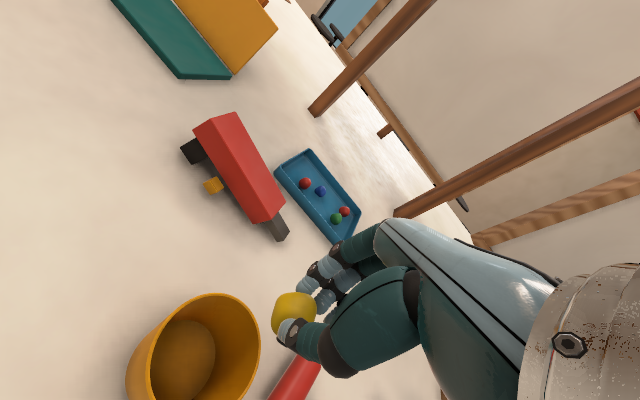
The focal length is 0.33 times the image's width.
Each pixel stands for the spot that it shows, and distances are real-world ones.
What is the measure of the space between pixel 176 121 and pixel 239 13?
1.009 feet

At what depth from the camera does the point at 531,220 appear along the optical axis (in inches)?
28.46

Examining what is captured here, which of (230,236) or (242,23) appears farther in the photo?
(242,23)

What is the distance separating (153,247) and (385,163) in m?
1.023

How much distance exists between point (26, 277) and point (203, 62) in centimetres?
44.7

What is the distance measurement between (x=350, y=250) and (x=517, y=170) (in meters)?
5.143

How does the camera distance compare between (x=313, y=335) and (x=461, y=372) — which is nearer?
(x=461, y=372)

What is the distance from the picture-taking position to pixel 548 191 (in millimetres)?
3942

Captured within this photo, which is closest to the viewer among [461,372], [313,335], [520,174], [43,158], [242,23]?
[461,372]

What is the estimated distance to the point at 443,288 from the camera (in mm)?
62

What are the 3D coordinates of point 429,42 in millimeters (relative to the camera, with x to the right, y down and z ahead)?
(398, -572, 839)

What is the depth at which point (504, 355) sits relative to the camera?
45mm

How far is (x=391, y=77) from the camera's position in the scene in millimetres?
926

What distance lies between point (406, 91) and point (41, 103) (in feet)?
3.268

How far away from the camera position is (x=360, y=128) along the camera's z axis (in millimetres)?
1118

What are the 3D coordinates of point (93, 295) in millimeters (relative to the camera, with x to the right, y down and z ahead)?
(-205, 87, 209)

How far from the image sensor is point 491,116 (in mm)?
866

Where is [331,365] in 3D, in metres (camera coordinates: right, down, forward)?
(0.004, 0.059, 0.083)

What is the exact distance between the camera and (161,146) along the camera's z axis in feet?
1.084

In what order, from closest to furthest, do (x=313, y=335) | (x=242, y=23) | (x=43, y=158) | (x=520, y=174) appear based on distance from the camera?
(x=313, y=335) < (x=43, y=158) < (x=242, y=23) < (x=520, y=174)

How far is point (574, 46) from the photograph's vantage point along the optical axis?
719 mm

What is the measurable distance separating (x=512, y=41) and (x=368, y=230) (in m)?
1.033

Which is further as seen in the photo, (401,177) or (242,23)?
(401,177)
